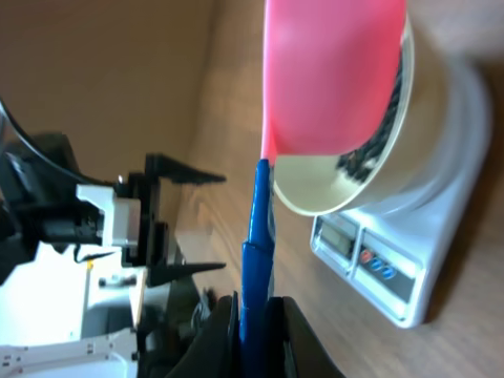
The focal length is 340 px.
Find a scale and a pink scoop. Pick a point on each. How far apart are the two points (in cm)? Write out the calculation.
Scale: pixel (381, 242), depth ~ 29.2 cm
Pink scoop: pixel (332, 46), depth ~ 10.6 cm
Gap in the image plane ~ 12.2 cm
Depth gap = 29.2 - 10.6 = 18.6 cm
Distance = sqrt(gap in the image plane**2 + depth gap**2) = sqrt(12.2**2 + 18.6**2) = 22.2 cm
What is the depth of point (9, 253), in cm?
34.7
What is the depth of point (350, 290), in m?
0.356
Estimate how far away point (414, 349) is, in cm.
28.2
